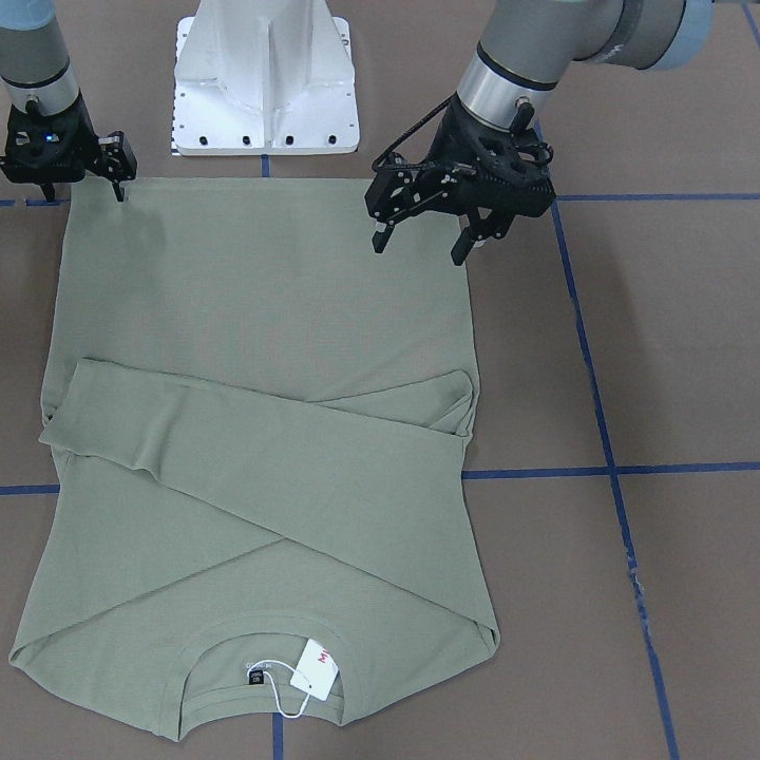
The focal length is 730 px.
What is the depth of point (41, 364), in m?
0.880
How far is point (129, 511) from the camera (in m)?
0.808
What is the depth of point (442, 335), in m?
0.918
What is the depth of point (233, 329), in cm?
91.3
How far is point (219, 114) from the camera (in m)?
1.044
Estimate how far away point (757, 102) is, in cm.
112.2
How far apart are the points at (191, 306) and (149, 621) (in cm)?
38.1
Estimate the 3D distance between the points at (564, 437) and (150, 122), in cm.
71.6
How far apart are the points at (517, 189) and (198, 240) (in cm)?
49.1
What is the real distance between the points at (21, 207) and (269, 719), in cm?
71.2
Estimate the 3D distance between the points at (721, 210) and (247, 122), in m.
0.679
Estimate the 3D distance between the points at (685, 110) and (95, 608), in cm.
108.8
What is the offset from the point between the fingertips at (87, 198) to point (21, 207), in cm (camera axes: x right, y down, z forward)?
-8.7, 1.1, -0.1
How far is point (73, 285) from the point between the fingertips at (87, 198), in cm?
13.2
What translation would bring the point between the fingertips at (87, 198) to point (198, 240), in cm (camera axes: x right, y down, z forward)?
15.1, 5.7, -0.9
